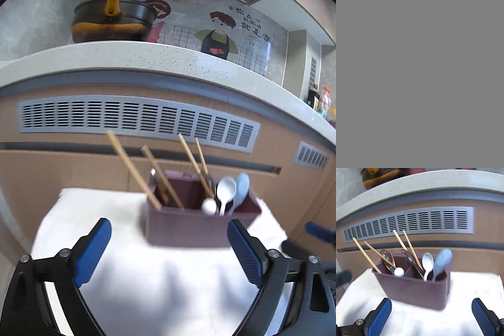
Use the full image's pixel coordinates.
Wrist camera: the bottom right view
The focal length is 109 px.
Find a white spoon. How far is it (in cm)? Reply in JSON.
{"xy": [428, 261], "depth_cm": 25.6}
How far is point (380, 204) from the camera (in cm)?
30.8
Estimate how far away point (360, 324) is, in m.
0.066
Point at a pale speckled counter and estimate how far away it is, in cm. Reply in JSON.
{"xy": [432, 181], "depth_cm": 22.4}
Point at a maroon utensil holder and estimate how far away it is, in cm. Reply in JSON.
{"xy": [414, 288], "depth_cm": 22.2}
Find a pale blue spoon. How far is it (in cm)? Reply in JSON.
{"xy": [442, 260], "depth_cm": 22.7}
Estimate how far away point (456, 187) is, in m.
0.228
